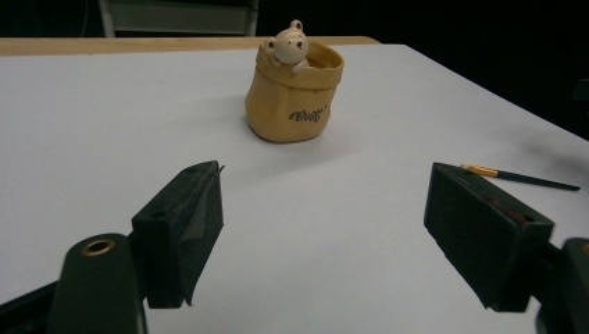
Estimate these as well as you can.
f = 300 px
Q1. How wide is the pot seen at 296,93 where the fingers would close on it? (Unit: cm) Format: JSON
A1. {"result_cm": 7.4}

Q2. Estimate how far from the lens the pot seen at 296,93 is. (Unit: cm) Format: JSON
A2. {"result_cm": 25.8}

